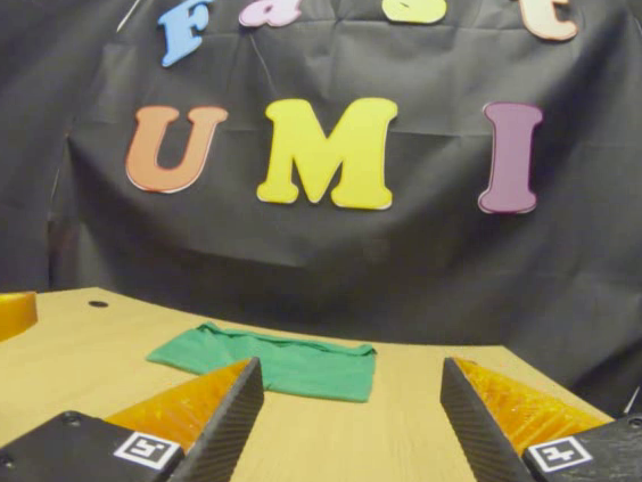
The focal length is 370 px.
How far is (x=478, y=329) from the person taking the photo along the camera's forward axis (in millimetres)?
810

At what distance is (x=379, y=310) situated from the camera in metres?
0.871

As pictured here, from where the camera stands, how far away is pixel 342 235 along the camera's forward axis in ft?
2.863

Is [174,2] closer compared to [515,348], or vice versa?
[515,348]

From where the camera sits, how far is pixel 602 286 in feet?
2.162

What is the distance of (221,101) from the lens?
0.979m

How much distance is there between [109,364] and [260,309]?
1.534 ft

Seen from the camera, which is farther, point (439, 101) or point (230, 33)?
point (230, 33)

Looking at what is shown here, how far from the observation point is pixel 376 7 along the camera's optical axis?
867 millimetres

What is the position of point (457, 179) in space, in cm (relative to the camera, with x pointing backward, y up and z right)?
(-79.1, 15.9, 31.5)

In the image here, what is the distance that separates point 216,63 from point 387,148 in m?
0.646

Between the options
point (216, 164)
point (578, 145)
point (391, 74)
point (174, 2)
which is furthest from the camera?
point (174, 2)

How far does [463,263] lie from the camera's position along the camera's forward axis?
0.818m

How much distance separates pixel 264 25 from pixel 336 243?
2.663 feet

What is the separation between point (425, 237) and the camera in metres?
0.831

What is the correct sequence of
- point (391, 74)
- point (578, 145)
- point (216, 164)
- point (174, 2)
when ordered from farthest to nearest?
point (174, 2) → point (216, 164) → point (391, 74) → point (578, 145)

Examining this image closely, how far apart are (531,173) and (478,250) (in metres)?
0.246

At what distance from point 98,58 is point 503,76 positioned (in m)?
1.398

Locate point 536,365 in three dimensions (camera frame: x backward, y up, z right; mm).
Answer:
(-723, -359, 506)

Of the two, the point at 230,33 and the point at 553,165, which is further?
the point at 230,33

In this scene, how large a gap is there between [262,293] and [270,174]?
1.134ft

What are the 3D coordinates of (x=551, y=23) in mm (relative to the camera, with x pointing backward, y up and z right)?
(-702, 694, 649)

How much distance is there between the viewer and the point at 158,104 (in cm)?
100.9
